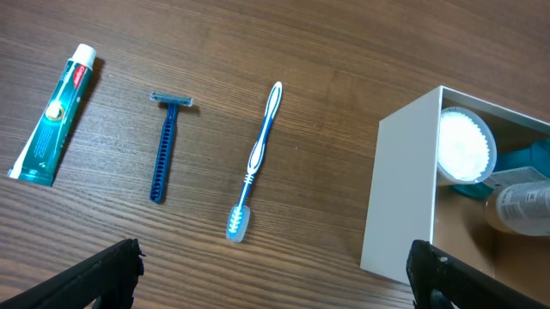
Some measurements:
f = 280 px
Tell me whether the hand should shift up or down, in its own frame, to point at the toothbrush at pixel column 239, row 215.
Down
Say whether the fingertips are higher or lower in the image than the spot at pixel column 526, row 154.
Lower
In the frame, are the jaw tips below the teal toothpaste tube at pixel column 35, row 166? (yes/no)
Yes
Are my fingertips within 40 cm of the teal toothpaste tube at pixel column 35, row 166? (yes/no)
Yes
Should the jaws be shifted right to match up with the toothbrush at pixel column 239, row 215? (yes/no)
No
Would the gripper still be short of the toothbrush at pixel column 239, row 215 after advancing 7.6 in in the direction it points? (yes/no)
No
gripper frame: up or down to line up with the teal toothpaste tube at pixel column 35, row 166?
Down
